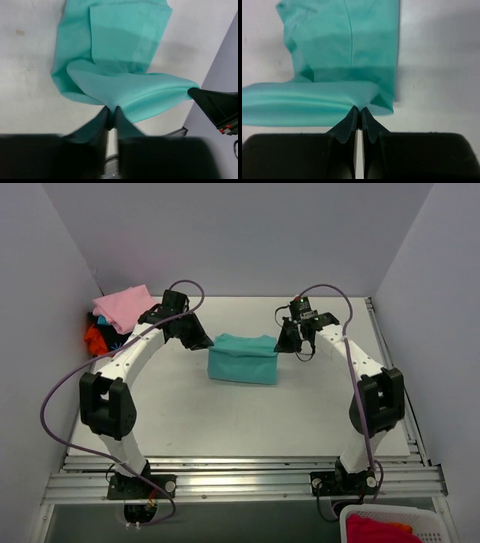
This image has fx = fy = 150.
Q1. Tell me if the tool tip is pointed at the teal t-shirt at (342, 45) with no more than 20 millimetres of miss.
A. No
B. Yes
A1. A. No

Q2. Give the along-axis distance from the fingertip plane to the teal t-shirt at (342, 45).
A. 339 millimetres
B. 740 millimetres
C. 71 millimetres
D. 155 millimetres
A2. D. 155 millimetres

